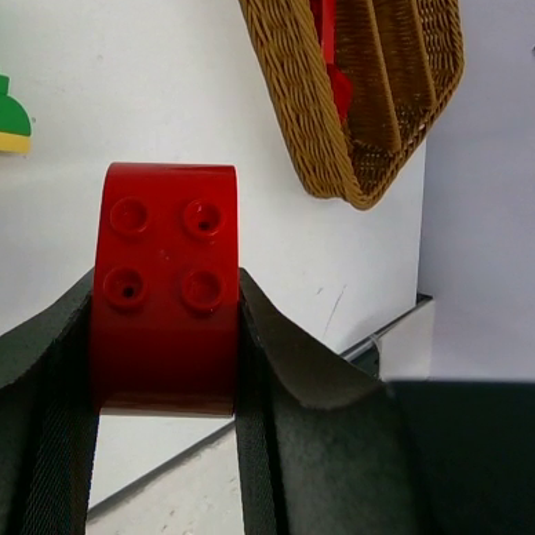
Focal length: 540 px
So how long's the red lego at <163, 330>?
A. 3.0 centimeters
B. 9.8 centimeters
C. 5.5 centimeters
D. 17.5 centimeters
C.

check: width of the red lego at <163, 330> < 6 centimeters?
A. No
B. Yes
B.

